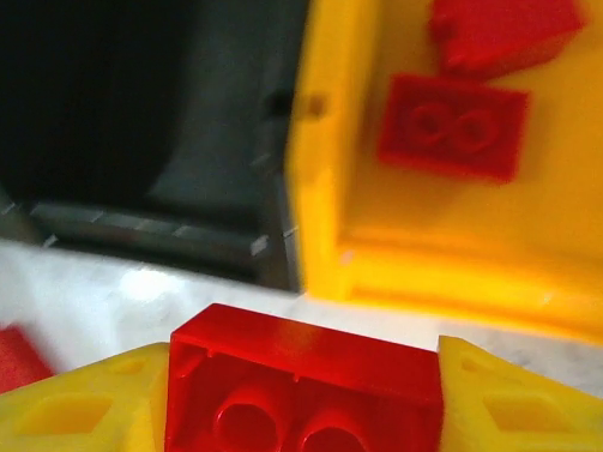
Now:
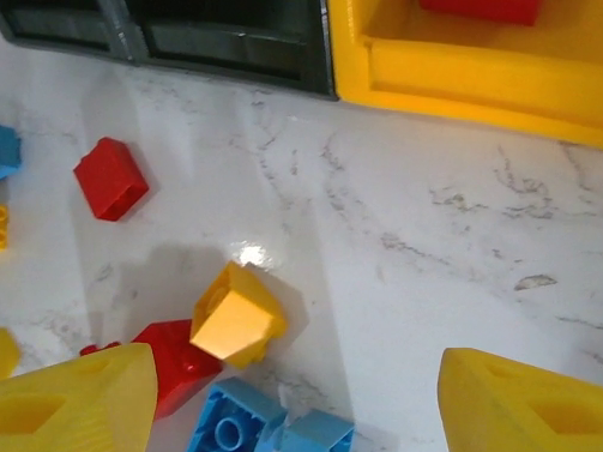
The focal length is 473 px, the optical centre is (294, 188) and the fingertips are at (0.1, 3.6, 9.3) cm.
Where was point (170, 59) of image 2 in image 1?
[73, 243]
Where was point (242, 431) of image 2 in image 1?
out of view
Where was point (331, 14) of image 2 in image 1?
[302, 239]
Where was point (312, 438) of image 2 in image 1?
out of view
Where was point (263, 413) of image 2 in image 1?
out of view
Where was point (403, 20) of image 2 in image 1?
[354, 185]
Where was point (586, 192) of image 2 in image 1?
[575, 364]
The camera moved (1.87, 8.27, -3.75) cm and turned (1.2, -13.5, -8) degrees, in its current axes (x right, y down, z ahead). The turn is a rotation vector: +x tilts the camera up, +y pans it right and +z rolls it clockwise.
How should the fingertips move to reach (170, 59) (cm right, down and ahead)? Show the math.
In image 1: (73, 243)
Lens distortion: small
Without the rotation = (73, 243) rotated by (-1.2, 13.5, 8) degrees = (191, 227)
Disparity in y = 227 - 59 = 168 px
Pixels from centre = 227 - 188 = 39 px
Depth = (focal length * move down - pixels from centre * move ahead) / disparity = (473 * 8.27 - 39 * (-3.75)) / 168 = (3911.71 - (-146.25)) / 168 = 4057.96 / 168 = 24.2 cm
Right of the camera = (x - centre x) * depth / focal length = (170 - 294) * 24.2 / 473 = -6.3 cm
Down from the camera = (y - centre y) * depth / focal length = (59 - 188) * 24.2 / 473 = -6.6 cm
From the fingertips = (right, down, depth) - fingertips = (-6.3, -6.6, 24.2) - (0.1, 3.6, 9.3) = (-6.4, -10.2, 14.9) cm
Between the fingers? no
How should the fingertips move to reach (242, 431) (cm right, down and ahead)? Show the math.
In image 1: out of view, so can't triangulate
Depth ≈ 19.7 cm
Right of the camera = (x - centre x) * depth / focal length = (242 - 294) * 19.7 / 473 = -2.2 cm
Down from the camera = (y - centre y) * depth / focal length = (431 - 188) * 19.7 / 473 = 10.1 cm
From the fingertips = (right, down, depth) - fingertips = (-2.2, 10.1, 19.7) - (0.1, 3.6, 9.3) = (-2.3, 6.5, 10.4) cm
Between the fingers? no
